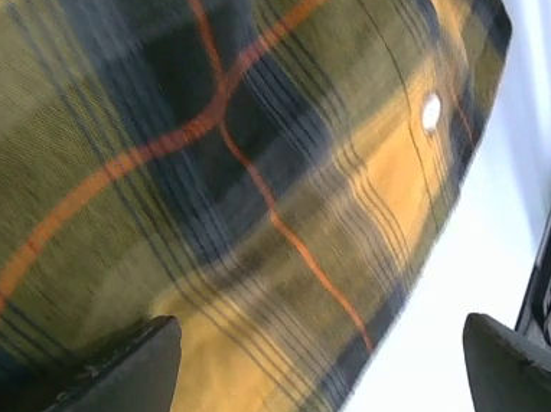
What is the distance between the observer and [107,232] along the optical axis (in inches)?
4.96

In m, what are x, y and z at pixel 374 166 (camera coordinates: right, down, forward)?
(0.035, -0.014, 0.200)

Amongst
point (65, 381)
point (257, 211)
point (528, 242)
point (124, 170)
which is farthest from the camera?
point (528, 242)

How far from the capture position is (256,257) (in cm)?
16.1

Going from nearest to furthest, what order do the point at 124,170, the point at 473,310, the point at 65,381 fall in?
the point at 65,381, the point at 124,170, the point at 473,310

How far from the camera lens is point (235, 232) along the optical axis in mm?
154

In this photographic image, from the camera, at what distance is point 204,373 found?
0.15 m

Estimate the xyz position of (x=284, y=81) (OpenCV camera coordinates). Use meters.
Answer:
(0.003, -0.035, 0.165)

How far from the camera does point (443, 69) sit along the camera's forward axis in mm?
237

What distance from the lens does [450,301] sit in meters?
0.32

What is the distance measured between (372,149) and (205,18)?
82 millimetres

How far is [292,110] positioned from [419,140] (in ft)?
0.24

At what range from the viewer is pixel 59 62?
11.6cm

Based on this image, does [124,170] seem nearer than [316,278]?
Yes

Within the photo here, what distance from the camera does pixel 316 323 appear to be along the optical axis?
7.04 inches

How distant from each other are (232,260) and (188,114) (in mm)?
40

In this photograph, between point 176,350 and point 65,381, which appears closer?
point 65,381

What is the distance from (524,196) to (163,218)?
1.164 feet

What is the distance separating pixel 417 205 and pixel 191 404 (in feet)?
0.40

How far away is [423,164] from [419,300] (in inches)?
3.39

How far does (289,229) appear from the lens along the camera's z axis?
0.560ft

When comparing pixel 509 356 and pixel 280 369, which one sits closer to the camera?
pixel 509 356

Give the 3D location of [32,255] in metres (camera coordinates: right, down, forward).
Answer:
(-0.047, 0.010, 0.113)
